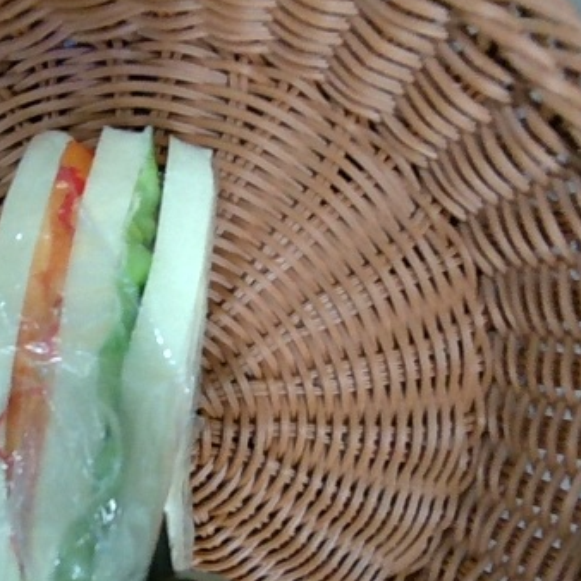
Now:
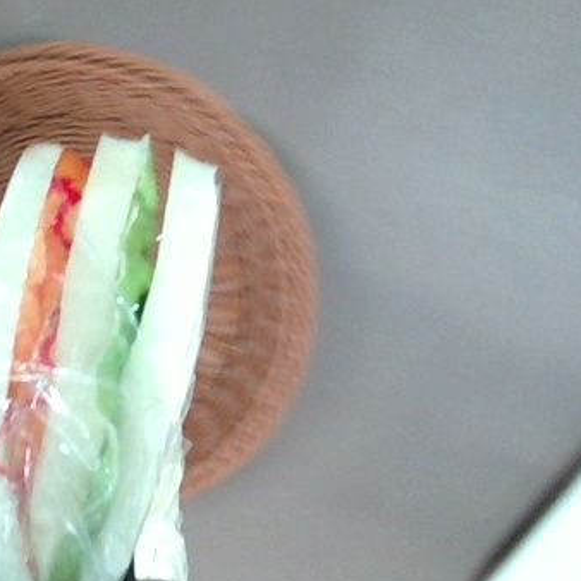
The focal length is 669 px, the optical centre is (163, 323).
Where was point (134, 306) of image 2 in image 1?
moved
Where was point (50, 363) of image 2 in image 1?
moved
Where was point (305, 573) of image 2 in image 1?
out of view
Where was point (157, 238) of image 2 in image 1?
moved
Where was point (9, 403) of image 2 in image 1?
moved
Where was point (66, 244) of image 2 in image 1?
moved
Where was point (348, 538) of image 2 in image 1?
out of view
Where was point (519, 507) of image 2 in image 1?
out of view
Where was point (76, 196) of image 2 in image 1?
moved
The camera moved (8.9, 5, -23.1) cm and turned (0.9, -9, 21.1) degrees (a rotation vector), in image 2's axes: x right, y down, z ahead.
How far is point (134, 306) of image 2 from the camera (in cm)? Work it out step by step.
Same point in image 1: it moved, so can't triangulate
Estimated depth ≈ 14.6 cm
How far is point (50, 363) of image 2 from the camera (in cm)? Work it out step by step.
Same point in image 1: it moved, so can't triangulate
Estimated depth ≈ 13.1 cm
